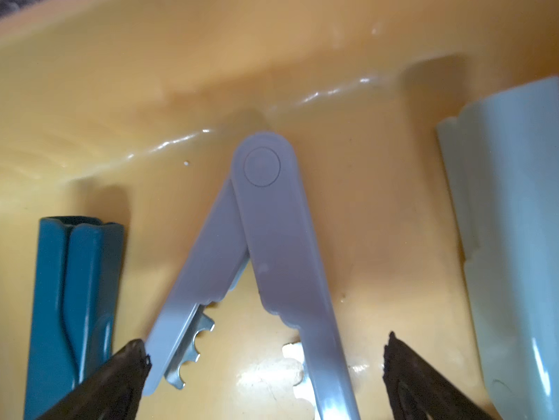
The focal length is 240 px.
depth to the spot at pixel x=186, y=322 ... 11.3 centimeters
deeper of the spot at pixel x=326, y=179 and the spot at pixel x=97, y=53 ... The spot at pixel x=326, y=179
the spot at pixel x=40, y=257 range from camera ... 11.2 centimeters
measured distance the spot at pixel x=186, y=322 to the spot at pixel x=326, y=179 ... 10.0 centimeters
